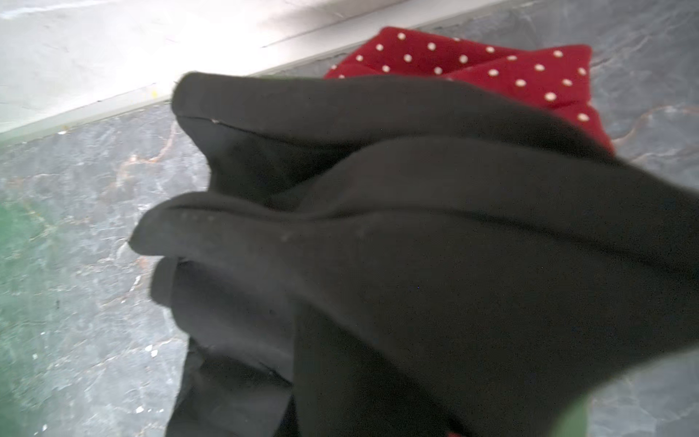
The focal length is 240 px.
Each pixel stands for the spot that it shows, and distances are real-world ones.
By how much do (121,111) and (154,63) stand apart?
5.9 cm

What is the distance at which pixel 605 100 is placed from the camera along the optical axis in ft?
0.449

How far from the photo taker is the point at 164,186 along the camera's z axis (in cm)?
21.9

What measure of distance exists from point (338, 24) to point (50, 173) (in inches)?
13.02

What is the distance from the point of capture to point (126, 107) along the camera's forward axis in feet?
0.786

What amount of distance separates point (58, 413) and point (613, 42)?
530 mm

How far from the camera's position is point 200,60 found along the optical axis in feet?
0.725

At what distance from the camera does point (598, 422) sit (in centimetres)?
13.4

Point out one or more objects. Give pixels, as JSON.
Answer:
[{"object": "red skirt", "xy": [510, 71]}]

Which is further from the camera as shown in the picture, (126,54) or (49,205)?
(49,205)

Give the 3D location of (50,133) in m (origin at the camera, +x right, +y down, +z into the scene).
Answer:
(-0.310, -0.086, 0.264)

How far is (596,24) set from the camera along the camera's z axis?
0.139m

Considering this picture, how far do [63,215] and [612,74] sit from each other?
45.9cm

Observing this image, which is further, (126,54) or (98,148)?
(98,148)

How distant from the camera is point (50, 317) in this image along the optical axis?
0.840 ft

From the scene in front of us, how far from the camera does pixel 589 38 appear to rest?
140 mm

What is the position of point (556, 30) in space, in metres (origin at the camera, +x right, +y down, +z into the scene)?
(0.130, -0.104, 0.144)

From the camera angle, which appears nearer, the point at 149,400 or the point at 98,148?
the point at 149,400
